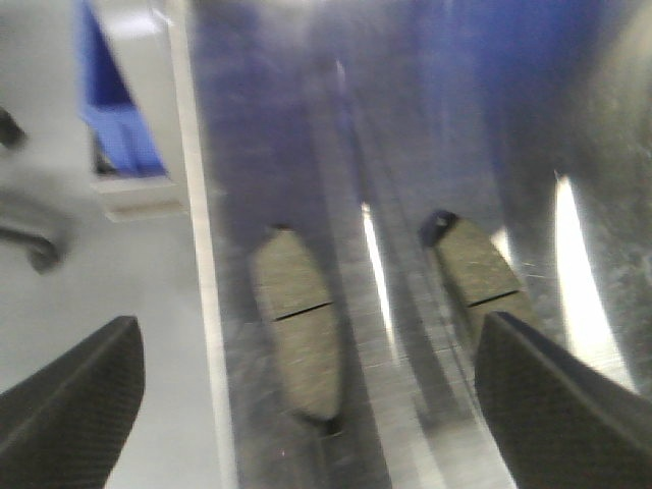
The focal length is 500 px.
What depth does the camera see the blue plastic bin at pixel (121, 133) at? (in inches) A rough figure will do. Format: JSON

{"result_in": 29}

